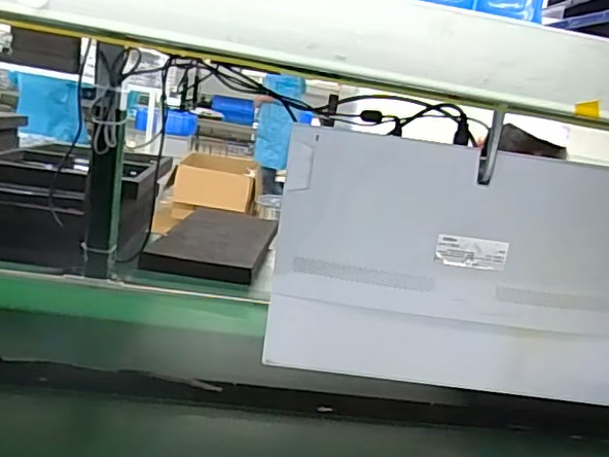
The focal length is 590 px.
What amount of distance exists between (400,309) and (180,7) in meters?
0.417

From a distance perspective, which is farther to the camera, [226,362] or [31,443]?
[226,362]

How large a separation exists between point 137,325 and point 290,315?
0.488 meters

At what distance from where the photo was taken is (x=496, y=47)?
0.360 m

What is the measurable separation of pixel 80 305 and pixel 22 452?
27.8 centimetres

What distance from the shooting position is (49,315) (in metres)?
1.034

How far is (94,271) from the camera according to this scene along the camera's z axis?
104.7 cm

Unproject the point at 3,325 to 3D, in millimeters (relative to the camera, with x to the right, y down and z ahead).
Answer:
(-490, 159, 1007)

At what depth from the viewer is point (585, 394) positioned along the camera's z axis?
0.702m

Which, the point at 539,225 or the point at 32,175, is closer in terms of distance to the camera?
the point at 539,225

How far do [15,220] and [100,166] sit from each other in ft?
0.695

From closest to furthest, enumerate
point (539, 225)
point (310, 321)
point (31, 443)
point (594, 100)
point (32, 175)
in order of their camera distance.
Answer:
point (594, 100)
point (539, 225)
point (310, 321)
point (31, 443)
point (32, 175)

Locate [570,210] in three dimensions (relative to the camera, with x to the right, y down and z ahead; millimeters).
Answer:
(295, -20, 642)

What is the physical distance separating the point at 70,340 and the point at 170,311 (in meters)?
0.171

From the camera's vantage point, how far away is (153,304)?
1101mm

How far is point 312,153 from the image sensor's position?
665 millimetres

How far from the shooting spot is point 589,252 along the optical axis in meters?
0.655

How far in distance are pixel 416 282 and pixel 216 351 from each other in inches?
23.04

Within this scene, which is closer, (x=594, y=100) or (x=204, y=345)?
(x=594, y=100)

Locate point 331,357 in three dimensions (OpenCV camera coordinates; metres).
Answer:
(0.034, 0.159, 0.731)

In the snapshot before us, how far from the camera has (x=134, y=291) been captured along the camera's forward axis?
108.0 centimetres

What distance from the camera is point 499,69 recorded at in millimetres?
366

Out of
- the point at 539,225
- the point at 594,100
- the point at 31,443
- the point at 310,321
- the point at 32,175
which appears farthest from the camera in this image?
the point at 32,175
